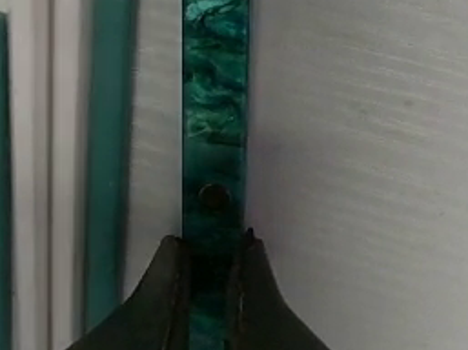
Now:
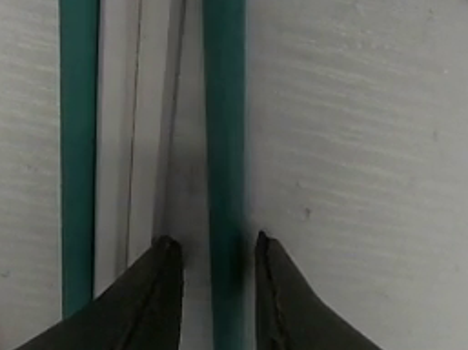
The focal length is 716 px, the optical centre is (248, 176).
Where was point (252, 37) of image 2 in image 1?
[148, 131]
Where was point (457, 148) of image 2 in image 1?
[346, 240]
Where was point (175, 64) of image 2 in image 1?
[77, 152]
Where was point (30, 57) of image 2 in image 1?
out of view
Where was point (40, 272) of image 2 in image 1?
out of view
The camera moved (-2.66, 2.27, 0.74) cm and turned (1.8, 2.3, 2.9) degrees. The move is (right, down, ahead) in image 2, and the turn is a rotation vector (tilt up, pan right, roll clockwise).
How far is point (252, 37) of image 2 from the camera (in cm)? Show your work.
Match in image 1: (148, 131)
Lens distortion: small
Corrected for the turn = (148, 131) rotated by (-1.8, -2.3, -2.9) degrees = (117, 159)
Disparity in x = 117 - 252 = -135 px
Pixels from centre = 117 - 248 = -131 px
Depth = (focal length * move right - pixels from centre * move ahead) / disparity = (716 * (-2.66) - (-131) * 0.74) / (-135) = (-1904.56 - (-96.94)) / (-135) = -1807.62 / (-135) = 13.4 cm
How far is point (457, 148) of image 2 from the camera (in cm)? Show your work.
Match in image 1: (346, 240)
Lens distortion: small
Corrected for the turn = (346, 240) rotated by (-1.8, -2.3, -2.9) degrees = (321, 258)
Disparity in x = 321 - 457 = -136 px
Pixels from centre = 321 - 248 = 73 px
Depth = (focal length * move right - pixels from centre * move ahead) / disparity = (716 * (-2.66) - 73 * 0.74) / (-136) = (-1904.56 - 54.02) / (-136) = -1958.58 / (-136) = 14.4 cm
